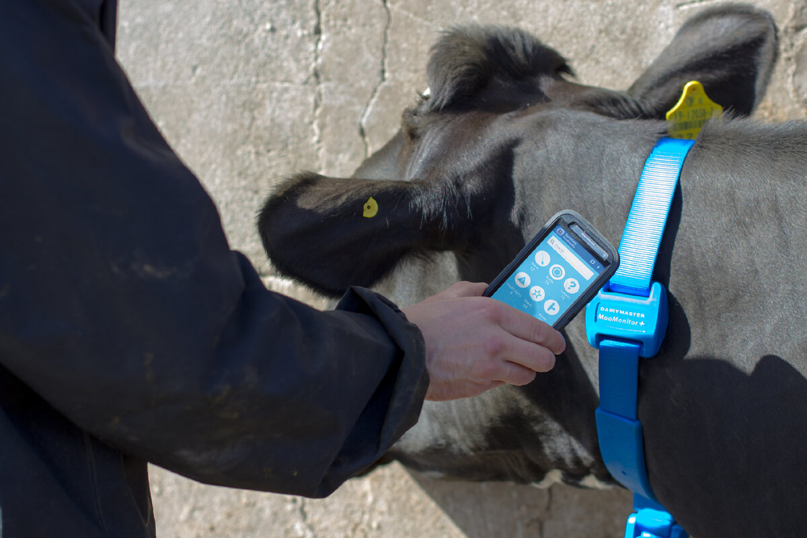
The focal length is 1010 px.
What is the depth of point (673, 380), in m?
0.99
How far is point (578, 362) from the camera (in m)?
1.08
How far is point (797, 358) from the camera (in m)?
0.93
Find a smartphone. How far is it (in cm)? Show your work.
Position in the image: (557, 271)
Endpoints: (510, 304), (604, 237)
Size in pixels = sqrt((604 - 510)^2 + (304 - 237)^2) = 115 px
Physical size ≈ 11.4 cm
Distance from the camera = focal length * physical size / size in pixels = 1010 * 11.4 / 115 = 100.1 cm
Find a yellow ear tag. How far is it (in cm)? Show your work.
Position in the image: (690, 112)
Endpoints: (673, 137), (705, 91)
Size in pixels = sqrt((705 - 673)^2 + (137 - 91)^2) = 56 px
Physical size ≈ 6.5 cm
Distance from the camera = focal length * physical size / size in pixels = 1010 * 6.5 / 56 = 117.2 cm
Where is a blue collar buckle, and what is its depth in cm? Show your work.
Position in the image: (629, 319)
Endpoints: (586, 318), (666, 319)
Size in pixels = sqrt((666 - 586)^2 + (319 - 318)^2) = 80 px
Physical size ≈ 7.8 cm
Distance from the camera = focal length * physical size / size in pixels = 1010 * 7.8 / 80 = 98.5 cm
